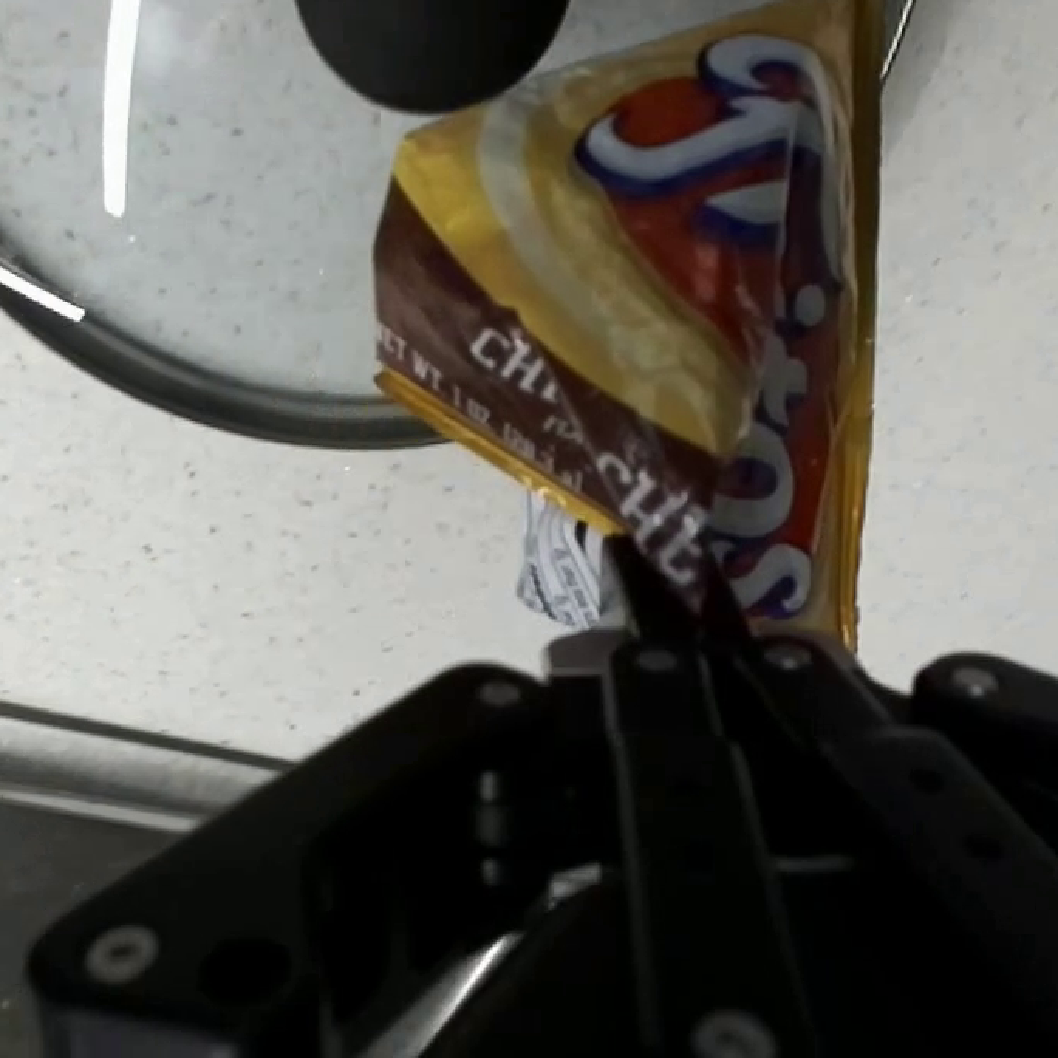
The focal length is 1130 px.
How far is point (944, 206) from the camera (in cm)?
35.1
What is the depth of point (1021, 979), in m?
0.074
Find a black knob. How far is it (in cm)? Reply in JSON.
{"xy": [432, 16], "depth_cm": 23.0}
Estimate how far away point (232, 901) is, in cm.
9.0
